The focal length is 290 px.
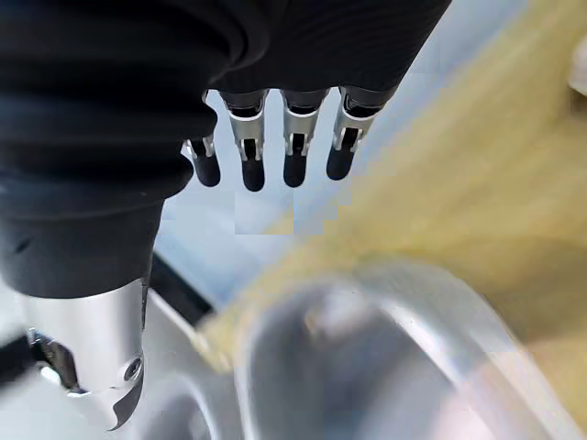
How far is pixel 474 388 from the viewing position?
144 millimetres

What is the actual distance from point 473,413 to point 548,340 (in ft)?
0.23

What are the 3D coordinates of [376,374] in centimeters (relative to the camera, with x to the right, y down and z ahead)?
(6.9, 10.1, 20.8)

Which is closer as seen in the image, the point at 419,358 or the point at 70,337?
the point at 70,337

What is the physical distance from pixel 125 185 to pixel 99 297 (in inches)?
1.12

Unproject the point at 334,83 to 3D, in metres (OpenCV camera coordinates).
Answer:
(0.015, -0.041, 0.079)

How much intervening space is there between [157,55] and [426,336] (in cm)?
15.7

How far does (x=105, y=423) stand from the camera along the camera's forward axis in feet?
0.28

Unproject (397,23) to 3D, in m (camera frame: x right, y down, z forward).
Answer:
(0.025, -0.044, 0.061)

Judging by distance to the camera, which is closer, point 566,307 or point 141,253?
point 141,253

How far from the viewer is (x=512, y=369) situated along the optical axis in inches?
5.84

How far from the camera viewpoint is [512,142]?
20.9 centimetres

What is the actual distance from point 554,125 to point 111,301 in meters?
0.28

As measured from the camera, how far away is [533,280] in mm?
194

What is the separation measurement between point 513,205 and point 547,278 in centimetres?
5.3

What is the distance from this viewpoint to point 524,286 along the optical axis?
0.641 ft

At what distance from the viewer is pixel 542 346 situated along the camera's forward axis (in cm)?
18.7

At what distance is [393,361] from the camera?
209mm

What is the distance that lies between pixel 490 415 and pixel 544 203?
0.15 m

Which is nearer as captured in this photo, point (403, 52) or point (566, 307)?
point (403, 52)

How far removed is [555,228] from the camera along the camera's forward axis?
195 millimetres
